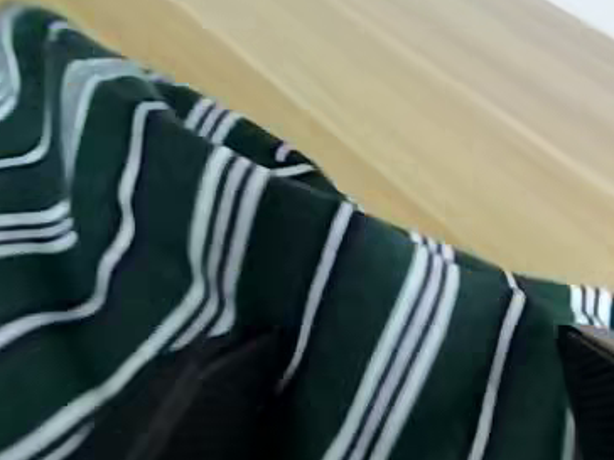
| camera range to pixel 375,230 | 105 millimeters |
| pixel 61,358 distance to camera | 105 millimeters |
| less depth (pixel 422,396 vs pixel 130,149) | pixel 422,396 |
